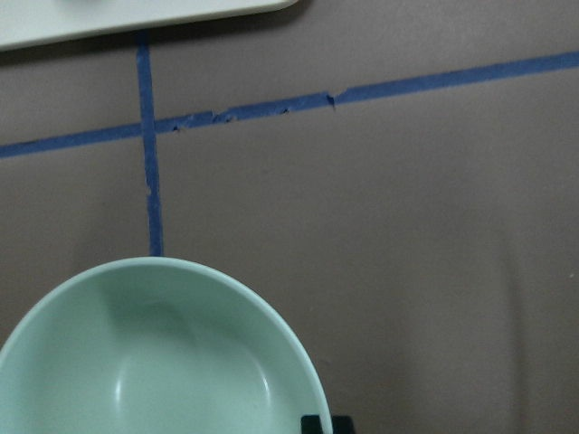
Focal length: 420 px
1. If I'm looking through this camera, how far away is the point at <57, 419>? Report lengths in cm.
Estimated at 18.9 centimeters.
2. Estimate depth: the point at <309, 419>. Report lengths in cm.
16.9 centimeters.
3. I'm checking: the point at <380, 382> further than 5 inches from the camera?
yep
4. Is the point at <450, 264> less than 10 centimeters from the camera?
nope
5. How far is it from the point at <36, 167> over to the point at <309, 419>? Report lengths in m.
My estimate is 0.263 meters.
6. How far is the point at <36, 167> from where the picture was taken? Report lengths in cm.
It's 30.4 centimeters away.
